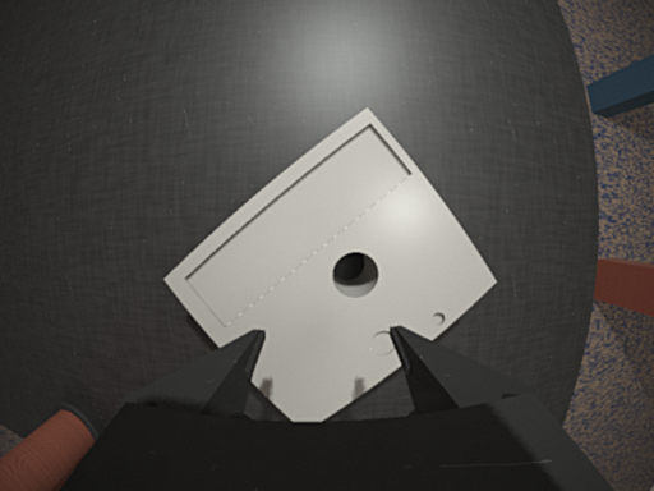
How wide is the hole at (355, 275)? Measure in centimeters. 3.0 centimeters
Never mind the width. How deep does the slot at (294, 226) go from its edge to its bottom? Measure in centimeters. 0.4 centimeters
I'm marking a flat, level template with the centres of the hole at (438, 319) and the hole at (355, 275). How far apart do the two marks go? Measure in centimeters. 6.7 centimeters
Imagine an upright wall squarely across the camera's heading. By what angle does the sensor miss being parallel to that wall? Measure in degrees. 86 degrees
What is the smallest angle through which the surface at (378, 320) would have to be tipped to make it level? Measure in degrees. 0 degrees
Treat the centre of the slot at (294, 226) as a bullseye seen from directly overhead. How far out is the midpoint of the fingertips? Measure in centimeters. 4.9 centimeters
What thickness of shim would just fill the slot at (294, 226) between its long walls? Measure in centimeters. 4.3 centimeters
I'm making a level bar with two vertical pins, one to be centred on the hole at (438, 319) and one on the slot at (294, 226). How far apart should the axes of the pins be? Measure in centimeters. 11.6 centimeters
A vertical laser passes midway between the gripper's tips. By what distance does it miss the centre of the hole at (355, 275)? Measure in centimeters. 2.4 centimeters
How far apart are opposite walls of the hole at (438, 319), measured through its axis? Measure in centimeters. 1.0 centimeters
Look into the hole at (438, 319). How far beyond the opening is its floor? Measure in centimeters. 0.4 centimeters
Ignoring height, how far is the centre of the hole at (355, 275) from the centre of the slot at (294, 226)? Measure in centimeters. 5.0 centimeters
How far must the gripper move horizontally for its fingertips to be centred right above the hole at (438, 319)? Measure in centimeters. 8.0 centimeters
